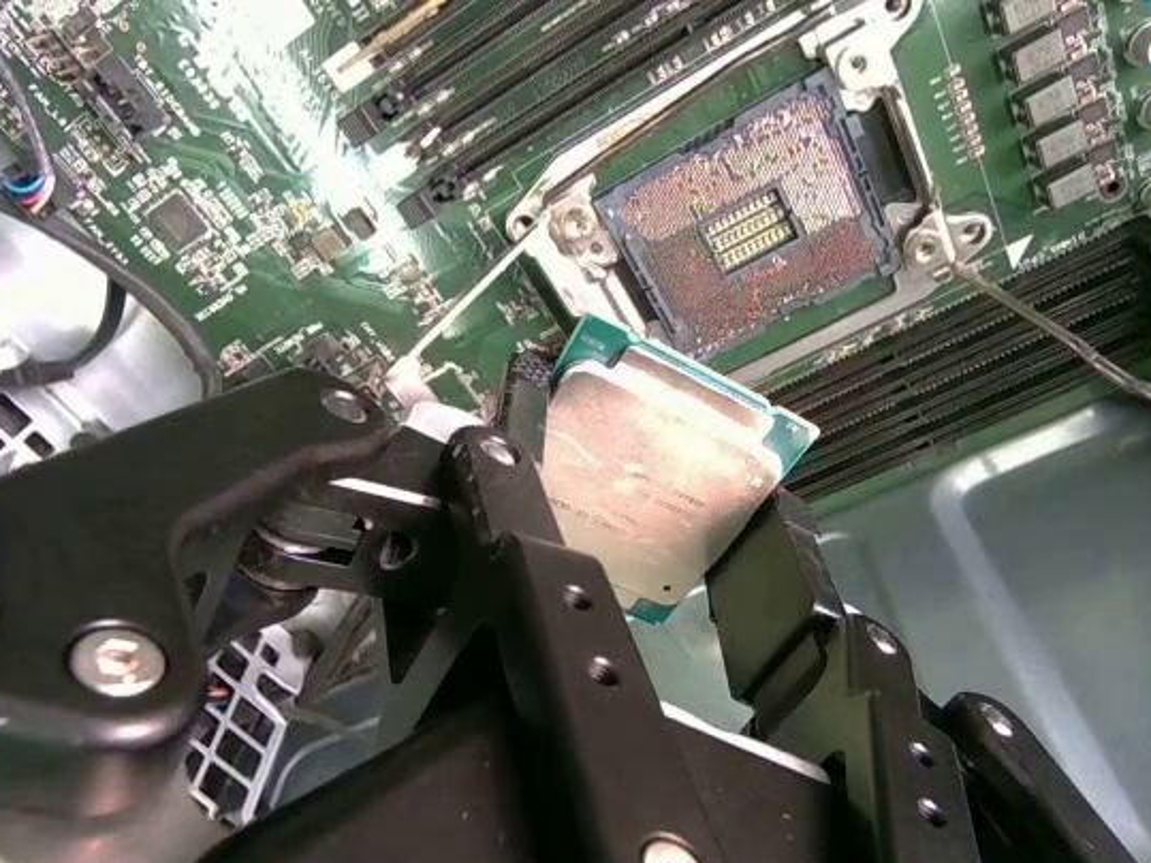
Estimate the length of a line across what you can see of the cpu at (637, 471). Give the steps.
Physical size ≈ 4.0 cm
Endpoints: (546, 420), (740, 529)
Size in pixels = √((740 − 546)² + (529 − 420)²) = 223 px
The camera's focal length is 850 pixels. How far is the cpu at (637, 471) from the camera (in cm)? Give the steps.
Depth = focal length × physical size / size in pixels = 850 × 4.0 / 223 = 15.2 cm
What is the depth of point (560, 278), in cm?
20.4
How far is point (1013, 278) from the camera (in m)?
0.211
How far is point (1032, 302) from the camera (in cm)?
21.5
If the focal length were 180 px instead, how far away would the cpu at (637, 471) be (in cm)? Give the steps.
Depth = focal length × physical size / size in pixels = 180 × 4.0 / 223 = 3.2 cm
